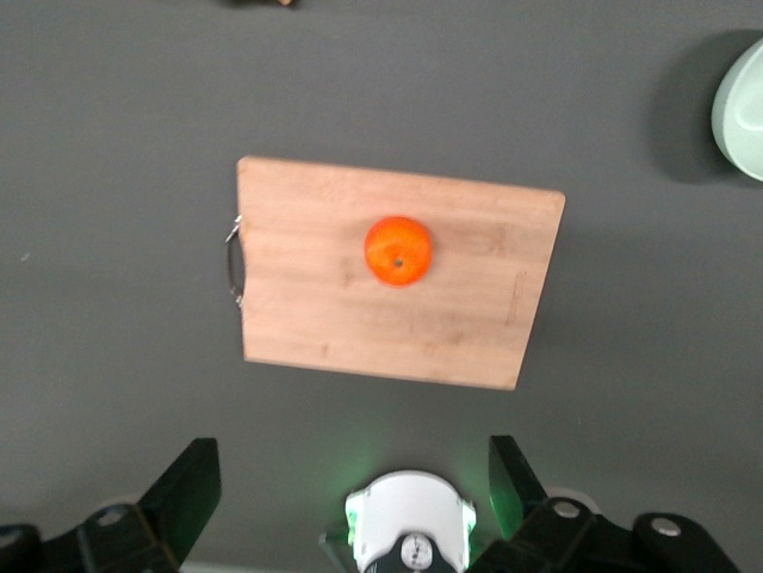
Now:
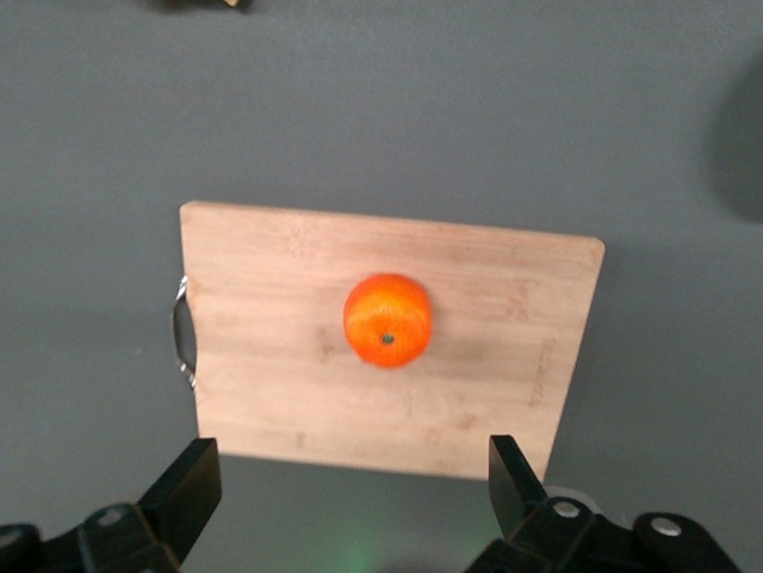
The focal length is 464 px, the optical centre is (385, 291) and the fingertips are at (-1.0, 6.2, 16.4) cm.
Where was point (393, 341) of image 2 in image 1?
[402, 265]
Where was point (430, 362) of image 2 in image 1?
[429, 287]
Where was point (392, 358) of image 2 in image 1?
[401, 278]
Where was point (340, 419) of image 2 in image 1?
[357, 334]
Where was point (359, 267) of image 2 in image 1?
[376, 211]
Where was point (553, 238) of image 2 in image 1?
[527, 191]
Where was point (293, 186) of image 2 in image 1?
[326, 146]
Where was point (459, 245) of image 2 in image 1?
[454, 195]
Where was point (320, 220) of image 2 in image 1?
[347, 173]
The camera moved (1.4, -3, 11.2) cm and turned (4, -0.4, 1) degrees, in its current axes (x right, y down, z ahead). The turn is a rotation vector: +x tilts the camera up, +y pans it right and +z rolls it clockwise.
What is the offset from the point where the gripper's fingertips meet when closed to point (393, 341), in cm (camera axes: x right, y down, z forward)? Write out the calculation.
In image 1: (402, 265)
Lens distortion: small
Corrected for the turn = (402, 265) rotated by (-4, 0.4, -1) degrees = (405, 297)
Parallax in y = 297 − 341 = -44 px
Pixels from centre = 297 − 291 = 6 px
Depth = (focal length × move down − pixels from centre × move ahead) / parallax = (464 × (-3) − 6 × 11.2) / (-44) = (-1392 − 67.2) / (-44) = -1459.2 / (-44) = 33.2 cm
Right of the camera = (x − centre x) × depth / focal length = (393 − 385) × 33.2 / 464 = 0.6 cm
Down from the camera = (y − centre y) × depth / focal length = (341 − 291) × 33.2 / 464 = 3.6 cm
From the fingertips = (right, down, depth) − fingertips = (0.6, 3.6, 33.2) − (-1.0, 6.2, 16.4) = (1.6, -2.6, 16.8) cm
Between the fingers? no
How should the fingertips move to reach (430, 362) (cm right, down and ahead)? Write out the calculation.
In image 1: (429, 287)
Lens distortion: small
Corrected for the turn = (429, 287) rotated by (-4, 0.4, -1) degrees = (433, 319)
Parallax in y = 319 − 362 = -43 px
Pixels from centre = 319 − 291 = 28 px
Depth = (focal length × move down − pixels from centre × move ahead) / parallax = (464 × (-3) − 28 × 11.2) / (-43) = (-1392 − 313.6) / (-43) = -1705.6 / (-43) = 39.7 cm
Right of the camera = (x − centre x) × depth / focal length = (430 − 385) × 39.7 / 464 = 3.9 cm
Down from the camera = (y − centre y) × depth / focal length = (362 − 291) × 39.7 / 464 = 6.1 cm
From the fingertips = (right, down, depth) − fingertips = (3.9, 6.1, 39.7) − (-1.0, 6.2, 16.4) = (4.9, -0.1, 23.3) cm
Between the fingers? no
